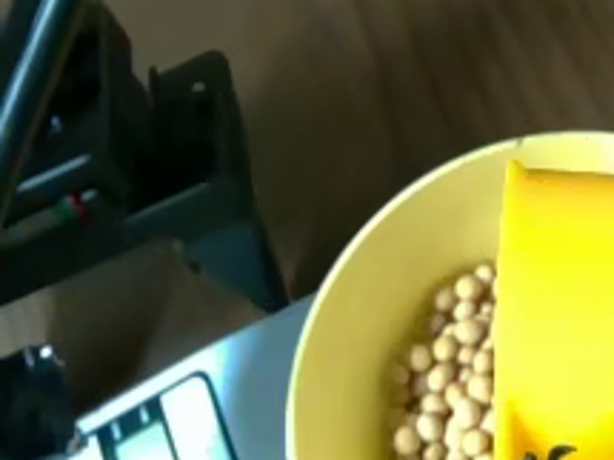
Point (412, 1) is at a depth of 0.330 metres.
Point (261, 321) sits 0.280 metres from the camera.
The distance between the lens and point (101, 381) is 0.318 metres.
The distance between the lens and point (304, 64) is 0.336 metres.
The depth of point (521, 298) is 0.110 metres.
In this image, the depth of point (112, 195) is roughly 0.215 metres.
